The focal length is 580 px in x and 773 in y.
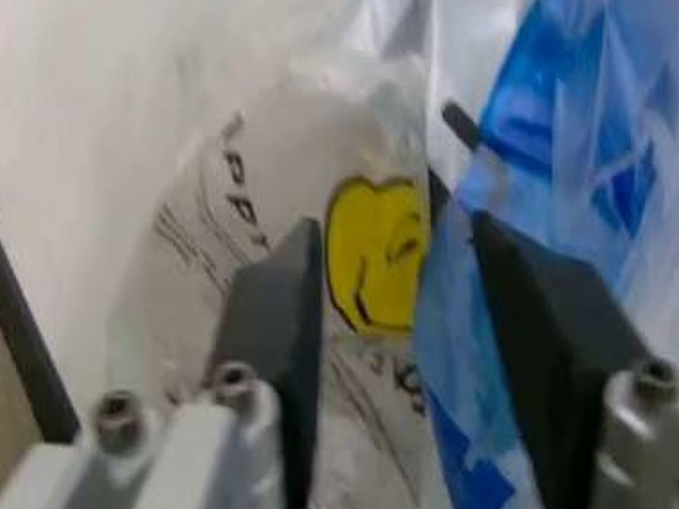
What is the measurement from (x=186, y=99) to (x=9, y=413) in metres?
0.327

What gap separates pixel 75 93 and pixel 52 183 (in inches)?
2.99

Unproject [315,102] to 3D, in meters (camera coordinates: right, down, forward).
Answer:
(-0.009, -0.043, 0.220)

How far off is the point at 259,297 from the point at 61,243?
54.0cm

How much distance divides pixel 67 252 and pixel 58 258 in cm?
2.2

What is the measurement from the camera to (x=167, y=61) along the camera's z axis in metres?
0.471

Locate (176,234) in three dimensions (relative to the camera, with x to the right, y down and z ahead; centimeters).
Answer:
(-7.9, -0.7, 28.0)

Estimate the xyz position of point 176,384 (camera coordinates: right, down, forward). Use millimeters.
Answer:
(-86, 52, 306)

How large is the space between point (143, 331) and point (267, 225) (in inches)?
4.42

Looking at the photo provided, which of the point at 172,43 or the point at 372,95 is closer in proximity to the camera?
the point at 372,95

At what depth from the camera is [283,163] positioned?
23.1 centimetres

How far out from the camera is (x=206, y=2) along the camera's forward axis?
44.2 centimetres

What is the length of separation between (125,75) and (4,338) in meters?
0.302

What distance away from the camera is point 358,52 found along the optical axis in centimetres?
22.0

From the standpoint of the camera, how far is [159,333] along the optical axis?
0.307 metres

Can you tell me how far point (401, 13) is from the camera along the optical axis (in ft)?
0.703

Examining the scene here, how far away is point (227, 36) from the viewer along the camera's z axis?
0.422m

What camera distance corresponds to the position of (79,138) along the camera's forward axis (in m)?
0.563

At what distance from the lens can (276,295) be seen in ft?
0.342
